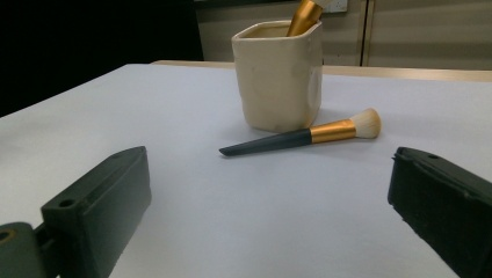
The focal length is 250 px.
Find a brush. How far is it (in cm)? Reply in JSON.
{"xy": [361, 126], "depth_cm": 25.9}
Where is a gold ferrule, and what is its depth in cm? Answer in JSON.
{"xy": [337, 130], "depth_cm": 26.3}
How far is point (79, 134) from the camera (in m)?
0.370
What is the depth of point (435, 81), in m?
0.349
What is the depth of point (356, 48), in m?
1.385
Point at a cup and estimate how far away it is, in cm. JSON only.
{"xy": [277, 59], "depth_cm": 24.0}
